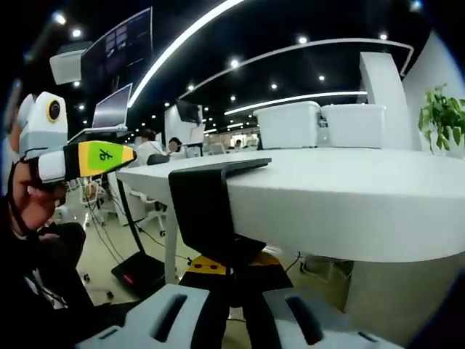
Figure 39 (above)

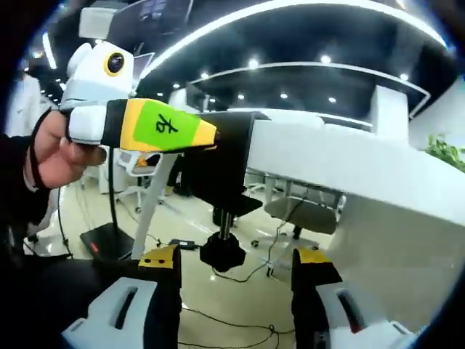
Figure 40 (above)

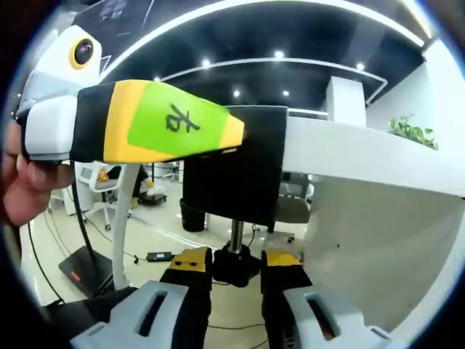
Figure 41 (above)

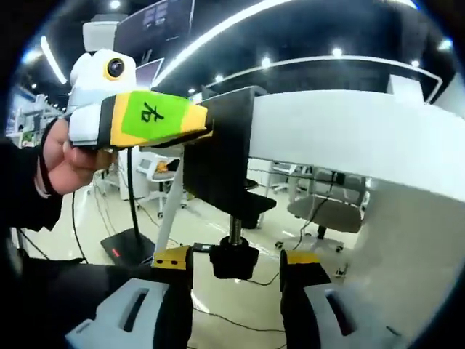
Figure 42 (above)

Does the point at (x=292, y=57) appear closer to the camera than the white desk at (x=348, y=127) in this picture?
no
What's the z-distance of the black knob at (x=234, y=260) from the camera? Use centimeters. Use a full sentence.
Along the camera's viewing axis, the black knob at (x=234, y=260) is 9.9 centimeters out.
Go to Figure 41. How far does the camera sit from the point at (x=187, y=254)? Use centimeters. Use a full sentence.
The point at (x=187, y=254) sits 8.9 centimeters from the camera.
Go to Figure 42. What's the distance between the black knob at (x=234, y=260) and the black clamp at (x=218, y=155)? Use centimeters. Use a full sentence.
The actual distance between the black knob at (x=234, y=260) and the black clamp at (x=218, y=155) is close to 7.8 centimeters.
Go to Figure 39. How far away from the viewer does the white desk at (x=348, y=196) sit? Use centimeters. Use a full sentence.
From where the picture was taken, the white desk at (x=348, y=196) is about 3.7 centimeters away.
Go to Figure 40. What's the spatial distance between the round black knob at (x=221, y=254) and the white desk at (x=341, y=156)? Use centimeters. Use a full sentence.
A straight line from the round black knob at (x=221, y=254) to the white desk at (x=341, y=156) would be 10.2 centimeters long.
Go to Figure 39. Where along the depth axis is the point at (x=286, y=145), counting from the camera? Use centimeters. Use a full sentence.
The image puts the point at (x=286, y=145) at a depth of 92.1 centimeters.
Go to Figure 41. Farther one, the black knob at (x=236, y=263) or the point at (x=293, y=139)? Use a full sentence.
Depth comparison of the black knob at (x=236, y=263) and the point at (x=293, y=139): the farther is the black knob at (x=236, y=263).
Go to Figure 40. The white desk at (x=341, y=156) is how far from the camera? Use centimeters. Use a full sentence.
From where the picture was taken, the white desk at (x=341, y=156) is about 4.9 centimeters away.
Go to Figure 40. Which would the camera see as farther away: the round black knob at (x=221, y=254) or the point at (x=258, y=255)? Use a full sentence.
As for the round black knob at (x=221, y=254) and the point at (x=258, y=255), the farther away is the point at (x=258, y=255).
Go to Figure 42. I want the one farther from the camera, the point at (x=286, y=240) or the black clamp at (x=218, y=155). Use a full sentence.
Out of the point at (x=286, y=240) and the black clamp at (x=218, y=155), the one further from the camera is the point at (x=286, y=240).
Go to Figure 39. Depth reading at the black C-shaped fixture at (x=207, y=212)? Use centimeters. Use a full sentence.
The black C-shaped fixture at (x=207, y=212) lies at roughly 7.1 centimeters from the camera.
